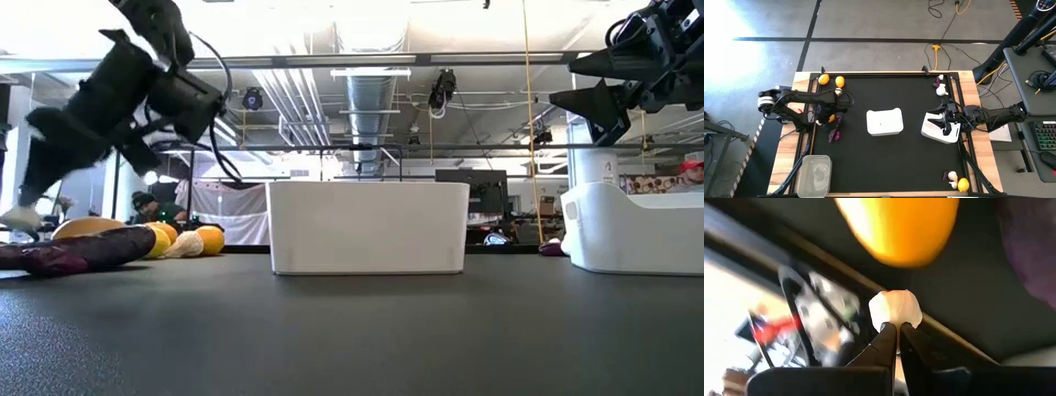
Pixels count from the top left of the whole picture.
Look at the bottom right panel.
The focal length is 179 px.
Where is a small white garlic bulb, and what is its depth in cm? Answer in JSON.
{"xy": [895, 309], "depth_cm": 11.2}
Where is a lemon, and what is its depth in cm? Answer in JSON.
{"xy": [898, 228], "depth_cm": 8.0}
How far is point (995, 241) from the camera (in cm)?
12.9
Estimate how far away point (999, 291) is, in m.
0.162
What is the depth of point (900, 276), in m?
0.171
